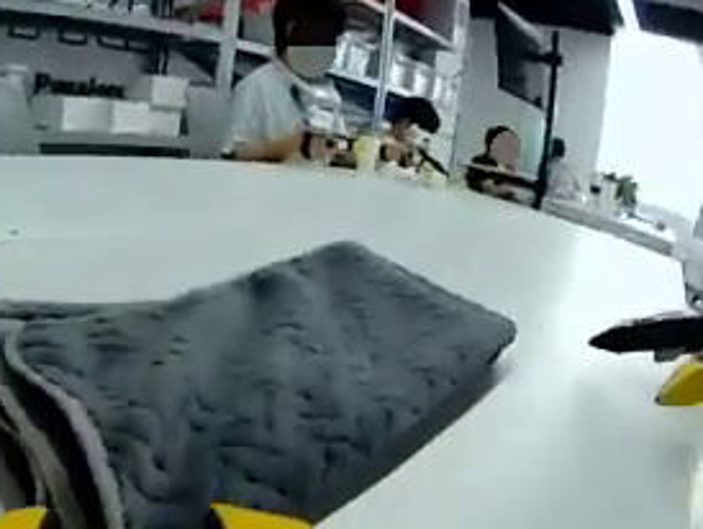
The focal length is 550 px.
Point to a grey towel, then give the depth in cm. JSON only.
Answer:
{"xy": [247, 391], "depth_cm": 23.3}

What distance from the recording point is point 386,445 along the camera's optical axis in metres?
0.249

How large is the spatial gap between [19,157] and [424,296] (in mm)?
882

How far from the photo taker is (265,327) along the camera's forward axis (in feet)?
0.981

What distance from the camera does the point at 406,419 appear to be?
0.265 metres

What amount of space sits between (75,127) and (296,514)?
234.0 cm

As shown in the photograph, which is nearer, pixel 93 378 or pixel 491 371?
pixel 93 378

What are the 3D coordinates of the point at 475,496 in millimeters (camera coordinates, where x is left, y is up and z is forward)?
(-70, -111, 249)

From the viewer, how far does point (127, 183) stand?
82.2 centimetres

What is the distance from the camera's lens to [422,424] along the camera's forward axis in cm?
30.5

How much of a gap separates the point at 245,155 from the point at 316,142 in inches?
9.54

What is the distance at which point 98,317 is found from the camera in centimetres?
26.4

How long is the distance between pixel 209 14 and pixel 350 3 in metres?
1.113

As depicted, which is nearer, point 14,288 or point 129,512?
point 129,512

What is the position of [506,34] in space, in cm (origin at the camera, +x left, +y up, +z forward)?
(-71.1, 90.7, 204.9)

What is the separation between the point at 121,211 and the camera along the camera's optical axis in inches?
24.95

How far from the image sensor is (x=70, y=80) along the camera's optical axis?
2512mm

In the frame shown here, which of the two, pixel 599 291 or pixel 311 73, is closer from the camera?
pixel 599 291
